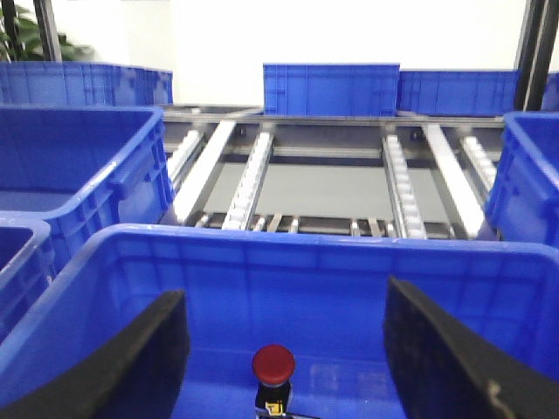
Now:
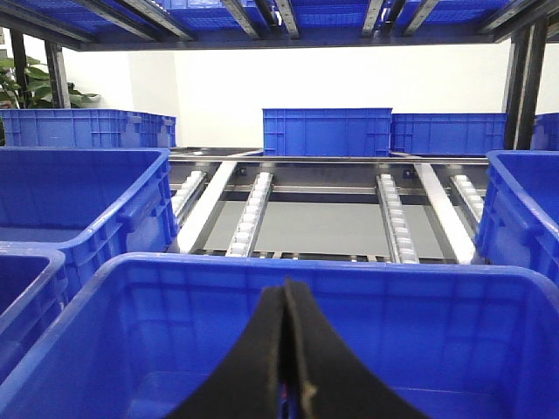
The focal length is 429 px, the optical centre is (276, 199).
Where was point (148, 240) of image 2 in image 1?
[142, 207]
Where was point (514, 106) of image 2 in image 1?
[527, 63]
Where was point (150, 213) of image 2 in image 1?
[144, 178]
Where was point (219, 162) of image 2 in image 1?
[217, 123]
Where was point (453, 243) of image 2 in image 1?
[460, 209]
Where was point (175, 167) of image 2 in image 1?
[171, 127]
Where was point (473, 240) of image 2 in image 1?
[483, 208]
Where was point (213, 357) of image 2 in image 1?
[211, 331]
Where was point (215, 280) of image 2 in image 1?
[211, 255]
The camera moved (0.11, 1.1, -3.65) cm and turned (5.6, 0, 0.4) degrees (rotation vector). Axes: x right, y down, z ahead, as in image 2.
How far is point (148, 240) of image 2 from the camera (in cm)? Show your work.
Same point in image 1: (142, 207)
Lens distortion: small
Without the rotation = (142, 207) rotated by (-5.6, 0, -0.4) degrees = (141, 250)
Disparity in y = 250 − 240 = 10 px
Pixels from centre = 250 − 199 = 51 px
Depth = (focal length × move down − pixels from centre × move ahead) ÷ disparity = (429 × 1.1 − 51 × (-3.65)) ÷ 10 = (471.9 − (-186.15)) ÷ 10 = 658.05 ÷ 10 = 65.8 cm
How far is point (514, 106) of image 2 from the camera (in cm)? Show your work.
Same point in image 1: (527, 63)
Lens distortion: small
Without the rotation = (527, 63) rotated by (-5.6, 0, -0.4) degrees = (520, 106)
Disparity in x = 520 − 514 = 6 px, too small to triangulate
Estimated depth ≈ 172.1 cm
